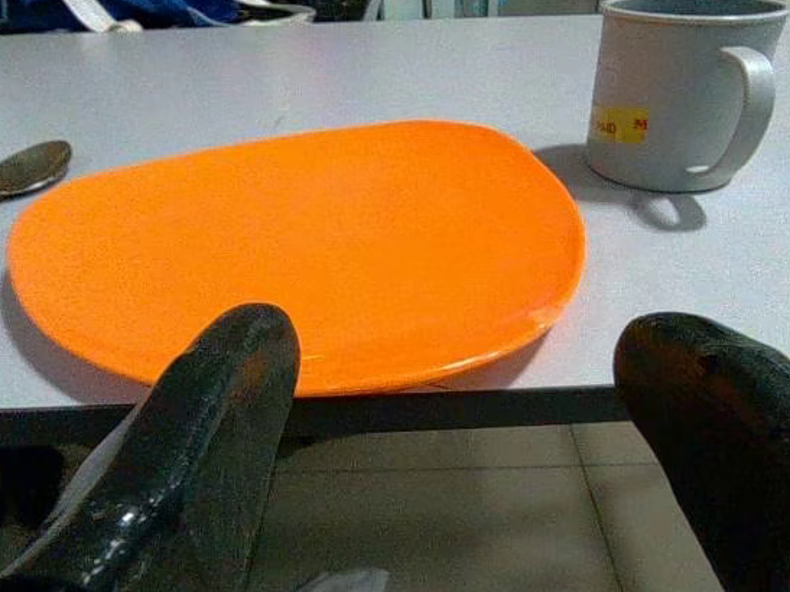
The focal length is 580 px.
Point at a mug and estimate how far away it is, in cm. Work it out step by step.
Pixel: (679, 88)
Edge pixels: (594, 81), (775, 101)
Apparent size = sqrt((775 - 594)**2 + (101 - 81)**2) = 182 px
Real size ~ 8.4 cm
Distance from the camera = focal length * real size / apparent size = 580 * 8.4 / 182 = 26.8 cm
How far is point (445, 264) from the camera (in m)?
0.226
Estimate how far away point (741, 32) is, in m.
0.246
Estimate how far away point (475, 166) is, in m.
0.295
